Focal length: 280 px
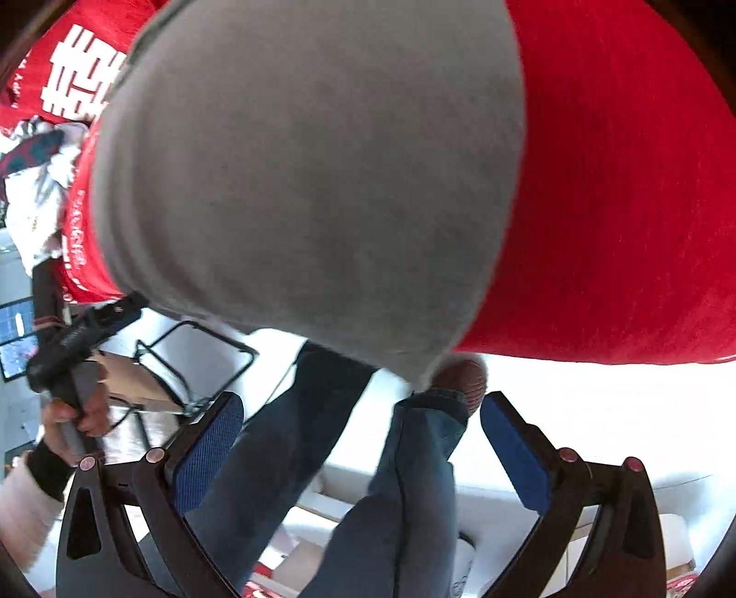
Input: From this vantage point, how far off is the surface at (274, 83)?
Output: 7.3cm
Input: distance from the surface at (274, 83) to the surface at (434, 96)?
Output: 5.7cm
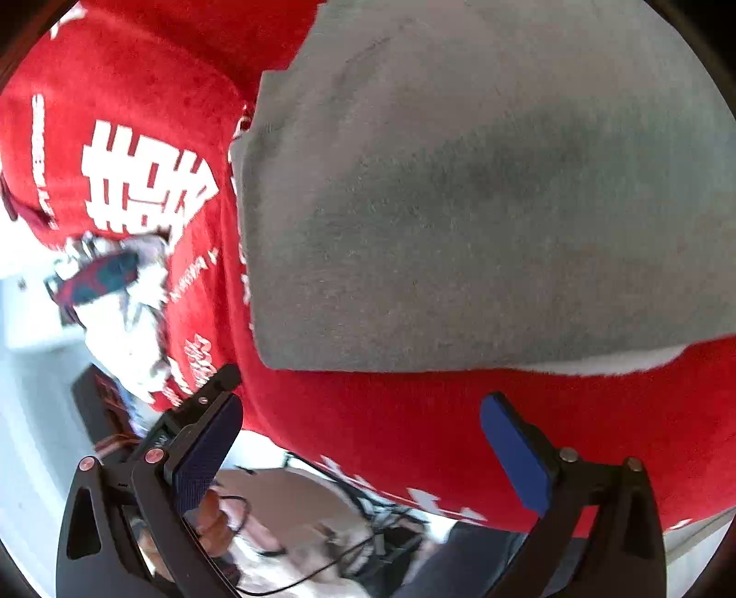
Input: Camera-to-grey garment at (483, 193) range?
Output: 10.0cm
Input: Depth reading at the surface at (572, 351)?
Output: 8.3cm
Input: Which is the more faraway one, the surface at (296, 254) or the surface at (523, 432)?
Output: The surface at (296, 254)
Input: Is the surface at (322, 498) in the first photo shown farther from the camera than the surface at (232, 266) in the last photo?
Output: Yes
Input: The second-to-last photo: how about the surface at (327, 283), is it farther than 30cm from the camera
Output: No
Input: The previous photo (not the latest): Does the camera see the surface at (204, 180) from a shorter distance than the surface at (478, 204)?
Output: No
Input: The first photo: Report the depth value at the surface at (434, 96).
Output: 6.5cm
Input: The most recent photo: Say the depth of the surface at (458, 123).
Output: 10.1cm
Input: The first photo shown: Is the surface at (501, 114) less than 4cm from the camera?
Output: No
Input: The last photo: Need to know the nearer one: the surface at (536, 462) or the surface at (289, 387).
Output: The surface at (536, 462)
